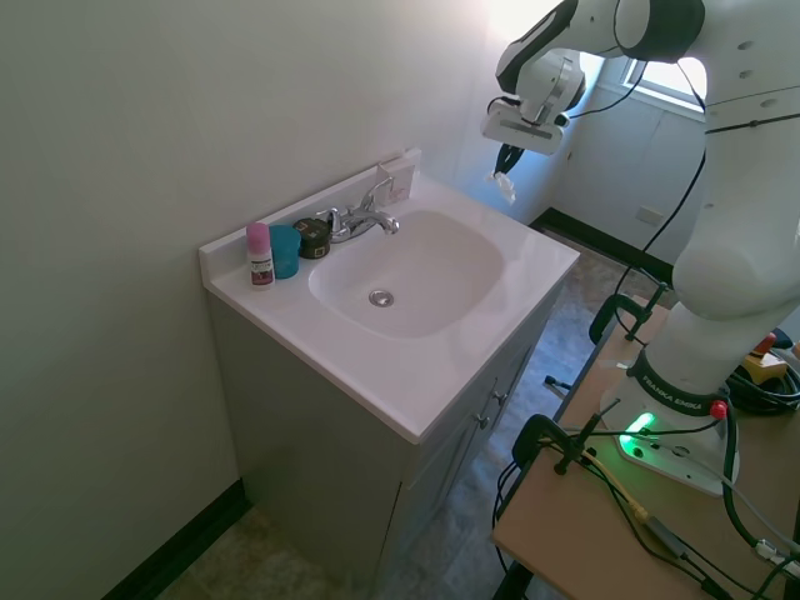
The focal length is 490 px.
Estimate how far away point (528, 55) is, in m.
0.89
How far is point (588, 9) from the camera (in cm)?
77.2
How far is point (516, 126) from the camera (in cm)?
113.6
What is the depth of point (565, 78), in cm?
95.5
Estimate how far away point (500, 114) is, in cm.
110.7
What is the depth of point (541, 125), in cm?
113.1
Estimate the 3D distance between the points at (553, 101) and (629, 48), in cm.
21.9
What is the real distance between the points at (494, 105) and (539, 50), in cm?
24.2
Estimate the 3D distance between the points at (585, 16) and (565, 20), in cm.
3.2
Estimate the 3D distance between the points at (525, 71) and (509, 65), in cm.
3.4
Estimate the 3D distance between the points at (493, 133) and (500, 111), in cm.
5.1
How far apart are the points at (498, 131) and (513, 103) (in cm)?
6.8
